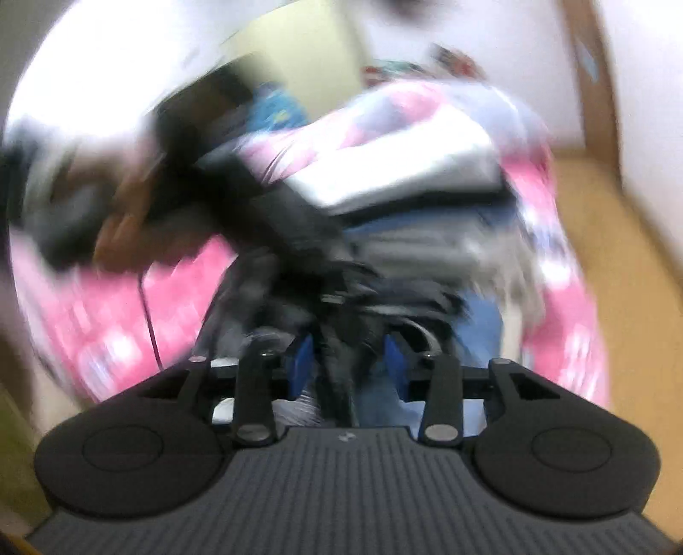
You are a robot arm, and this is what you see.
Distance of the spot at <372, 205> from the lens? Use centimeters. 30.2
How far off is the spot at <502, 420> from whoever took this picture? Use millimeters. 58
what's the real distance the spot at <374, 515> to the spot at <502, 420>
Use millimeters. 35
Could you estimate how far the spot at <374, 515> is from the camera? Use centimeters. 3.8
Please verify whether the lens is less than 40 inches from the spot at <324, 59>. No
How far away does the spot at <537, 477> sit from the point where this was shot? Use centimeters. 4.1
